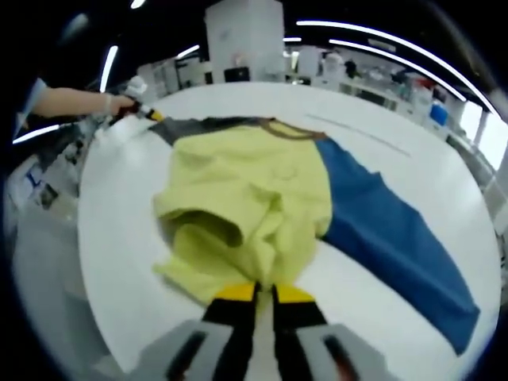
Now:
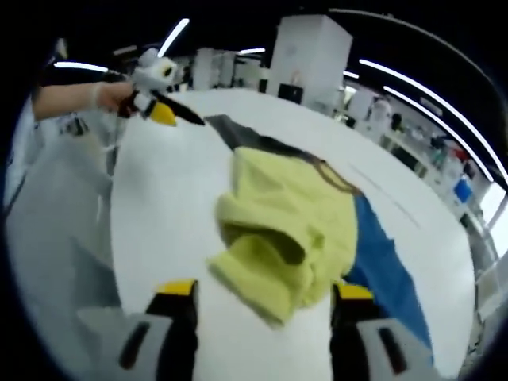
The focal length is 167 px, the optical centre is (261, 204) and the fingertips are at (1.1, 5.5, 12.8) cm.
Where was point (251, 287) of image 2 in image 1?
[200, 286]
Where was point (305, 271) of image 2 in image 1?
[257, 250]
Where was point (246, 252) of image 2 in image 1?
[188, 246]
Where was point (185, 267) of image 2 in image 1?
[137, 282]
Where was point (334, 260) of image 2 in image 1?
[304, 219]
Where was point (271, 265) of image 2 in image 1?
[217, 252]
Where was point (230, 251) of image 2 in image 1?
[173, 250]
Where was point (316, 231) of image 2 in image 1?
[268, 193]
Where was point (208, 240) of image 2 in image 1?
[152, 246]
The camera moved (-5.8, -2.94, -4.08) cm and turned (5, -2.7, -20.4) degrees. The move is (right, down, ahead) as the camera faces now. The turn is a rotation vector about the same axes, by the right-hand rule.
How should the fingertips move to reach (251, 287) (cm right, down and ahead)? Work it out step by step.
Same point in image 1: (200, 286)
Lens distortion: too large to triangulate
Depth ≈ 15.9 cm
Right of the camera ≈ -1.1 cm
Down from the camera ≈ 8.7 cm
From the fingertips = (right, down, depth) − fingertips = (-1.1, 8.7, 15.9) − (1.1, 5.5, 12.8) = (-2.2, 3.2, 3.1) cm
Between the fingers? no
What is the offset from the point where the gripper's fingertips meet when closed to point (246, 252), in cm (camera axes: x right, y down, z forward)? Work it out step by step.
Same point in image 1: (188, 246)
Lens distortion: too large to triangulate
Depth ≈ 18.6 cm
Right of the camera ≈ -1.7 cm
Down from the camera ≈ 5.6 cm
From the fingertips = (right, down, depth) − fingertips = (-1.7, 5.6, 18.6) − (1.1, 5.5, 12.8) = (-2.8, 0.1, 5.8) cm
Between the fingers? no
